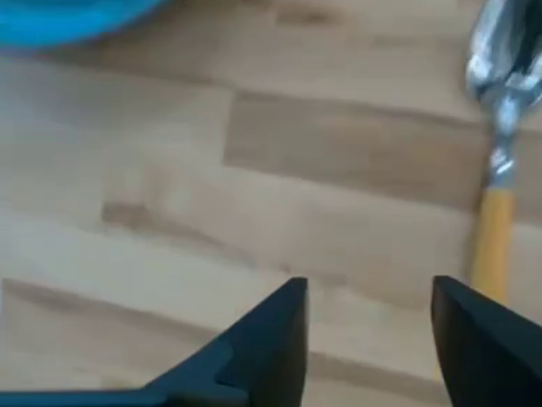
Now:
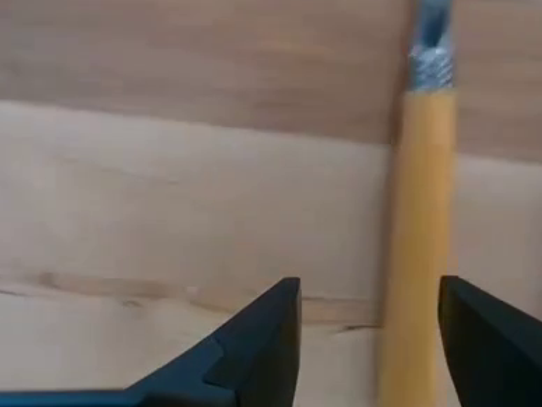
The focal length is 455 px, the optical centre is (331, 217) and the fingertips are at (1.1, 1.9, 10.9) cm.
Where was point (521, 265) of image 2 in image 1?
out of view
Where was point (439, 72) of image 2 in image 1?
[505, 178]
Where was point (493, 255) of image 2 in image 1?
[533, 286]
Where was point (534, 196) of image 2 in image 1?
out of view
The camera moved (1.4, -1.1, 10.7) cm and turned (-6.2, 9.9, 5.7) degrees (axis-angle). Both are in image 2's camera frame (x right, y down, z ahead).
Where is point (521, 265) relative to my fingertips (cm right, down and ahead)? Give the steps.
Same point in image 1: out of view, so can't triangulate
Estimated depth: about 13.4 cm
Right of the camera = (x - centre x) * depth / focal length = (521 - 331) * 13.4 / 455 = 5.6 cm
Down from the camera = (y - centre y) * depth / focal length = (265 - 217) * 13.4 / 455 = 1.4 cm
From the fingertips = (right, down, depth) - fingertips = (5.6, 1.4, 13.4) - (1.1, 1.9, 10.9) = (4.5, -0.5, 2.5) cm
If I closed now, would that point be between the fingertips? no
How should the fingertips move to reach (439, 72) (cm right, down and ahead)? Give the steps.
Same point in image 1: (505, 178)
Lens distortion: small
Corrected for the turn = (505, 178) rotated by (6.2, -9.9, -5.7) degrees = (415, 118)
Shift in y = 118 - 72 = 46 px
Pixels from centre = 118 - 217 = -99 px
Depth = (focal length * move down - pixels from centre * move ahead) / shift = (455 * (-1.1) - (-99) * 10.7) / 46 = (-500.5 - (-1059.3)) / 46 = 558.8 / 46 = 12.1 cm
Right of the camera = (x - centre x) * depth / focal length = (439 - 331) * 12.1 / 455 = 2.9 cm
Down from the camera = (y - centre y) * depth / focal length = (72 - 217) * 12.1 / 455 = -3.9 cm
From the fingertips = (right, down, depth) - fingertips = (2.9, -3.9, 12.1) - (1.1, 1.9, 10.9) = (1.8, -5.8, 1.2) cm
If I closed now, would that point be between the fingertips? no
